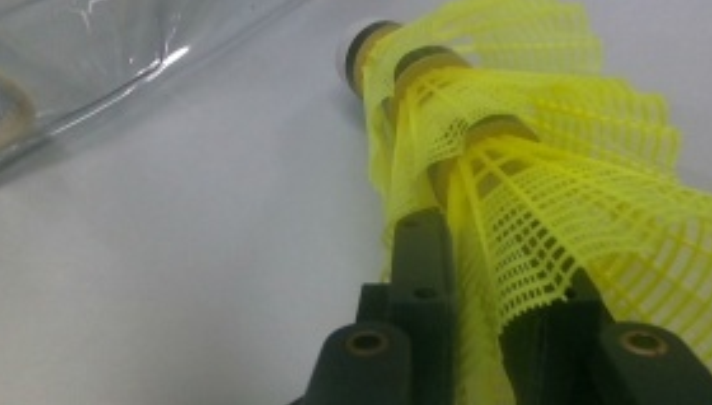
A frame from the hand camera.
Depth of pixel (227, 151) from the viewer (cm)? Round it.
Close to 19 cm.
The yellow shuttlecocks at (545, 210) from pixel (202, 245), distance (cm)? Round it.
About 11 cm apart.
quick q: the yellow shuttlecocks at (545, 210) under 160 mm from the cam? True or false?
True.
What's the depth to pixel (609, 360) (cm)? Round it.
I'd estimate 6 cm.
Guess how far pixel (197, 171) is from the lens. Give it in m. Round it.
Estimated at 0.19 m.
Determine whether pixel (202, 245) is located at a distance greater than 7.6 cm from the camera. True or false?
True.
